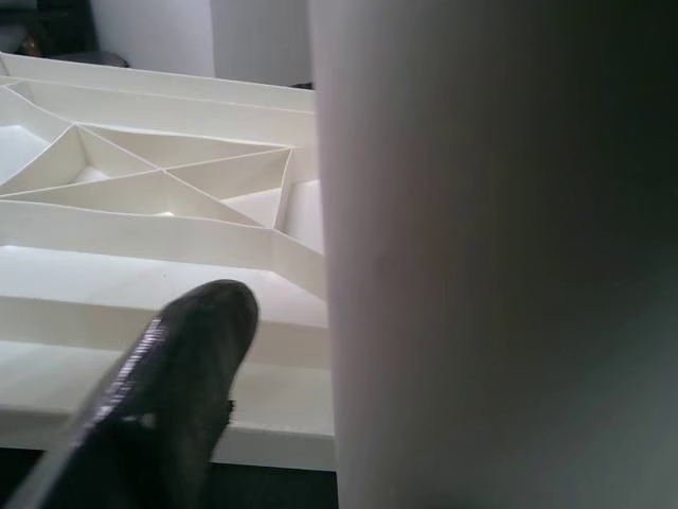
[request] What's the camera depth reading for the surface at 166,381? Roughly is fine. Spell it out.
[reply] sixty-three millimetres
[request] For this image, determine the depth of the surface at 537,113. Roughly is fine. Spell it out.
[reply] forty-four millimetres
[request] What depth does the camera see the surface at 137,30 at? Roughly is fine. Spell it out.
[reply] eight hundred twenty-four millimetres
